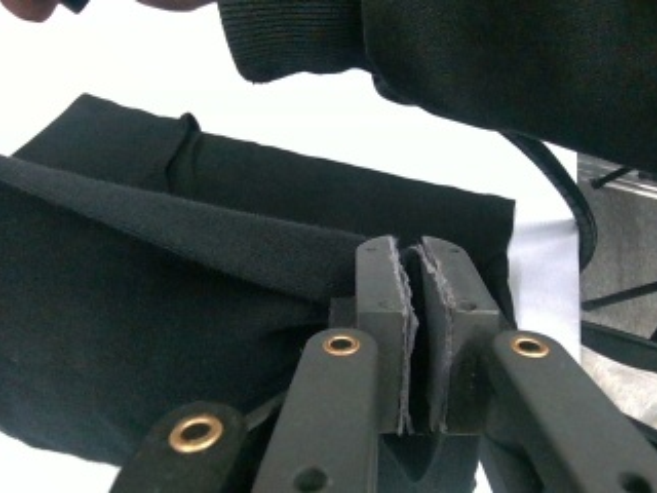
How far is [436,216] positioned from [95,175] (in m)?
0.224

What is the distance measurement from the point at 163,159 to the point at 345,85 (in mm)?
159

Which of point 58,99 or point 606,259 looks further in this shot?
point 606,259

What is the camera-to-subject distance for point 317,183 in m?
0.301

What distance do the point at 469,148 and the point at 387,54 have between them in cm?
20.0

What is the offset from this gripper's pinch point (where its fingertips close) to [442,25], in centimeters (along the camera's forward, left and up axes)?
(2.1, -1.5, 7.5)

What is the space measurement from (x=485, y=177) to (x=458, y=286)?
24.4cm

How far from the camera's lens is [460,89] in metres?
0.145

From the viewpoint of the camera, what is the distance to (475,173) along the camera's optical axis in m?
0.311

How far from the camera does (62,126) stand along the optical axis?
0.330 m

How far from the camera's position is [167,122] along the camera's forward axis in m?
0.337

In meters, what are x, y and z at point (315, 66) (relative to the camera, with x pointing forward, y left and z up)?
(0.163, 0.005, 0.066)

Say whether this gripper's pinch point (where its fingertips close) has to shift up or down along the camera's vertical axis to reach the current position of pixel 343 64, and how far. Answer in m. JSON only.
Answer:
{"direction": "up", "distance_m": 0.074}

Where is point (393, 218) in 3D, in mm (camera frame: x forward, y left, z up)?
(283, -42, 18)

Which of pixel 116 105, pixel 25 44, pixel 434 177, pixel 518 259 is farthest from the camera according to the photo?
pixel 25 44

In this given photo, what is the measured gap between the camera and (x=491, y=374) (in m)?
0.070

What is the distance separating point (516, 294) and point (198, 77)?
0.303 meters

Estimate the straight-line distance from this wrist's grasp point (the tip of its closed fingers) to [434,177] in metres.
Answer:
0.212

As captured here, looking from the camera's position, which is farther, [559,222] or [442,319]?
[559,222]

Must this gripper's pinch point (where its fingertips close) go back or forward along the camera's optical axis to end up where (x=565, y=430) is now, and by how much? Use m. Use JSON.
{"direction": "back", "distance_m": 0.060}

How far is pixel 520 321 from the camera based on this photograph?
24.2 centimetres

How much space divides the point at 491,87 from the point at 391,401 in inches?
4.25

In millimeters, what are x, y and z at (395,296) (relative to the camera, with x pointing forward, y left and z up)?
(87, -13, -10)

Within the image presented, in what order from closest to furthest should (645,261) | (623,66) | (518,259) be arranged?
(623,66) < (518,259) < (645,261)

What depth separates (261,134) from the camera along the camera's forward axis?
1.104ft

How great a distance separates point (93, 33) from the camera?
41.8cm

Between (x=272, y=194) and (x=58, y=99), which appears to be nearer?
(x=272, y=194)
